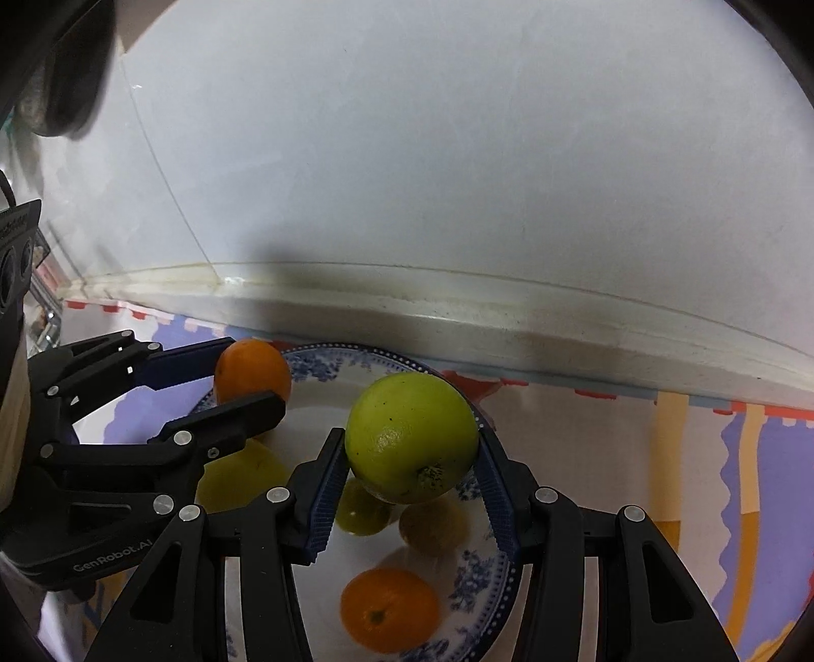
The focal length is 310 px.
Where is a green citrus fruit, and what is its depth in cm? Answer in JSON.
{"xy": [411, 435], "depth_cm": 9.2}
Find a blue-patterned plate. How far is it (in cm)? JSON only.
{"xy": [476, 582], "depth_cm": 10.6}
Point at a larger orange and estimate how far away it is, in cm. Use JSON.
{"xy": [388, 607], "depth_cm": 8.4}
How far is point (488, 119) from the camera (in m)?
0.086
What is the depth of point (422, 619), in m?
0.084
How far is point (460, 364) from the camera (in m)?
0.176
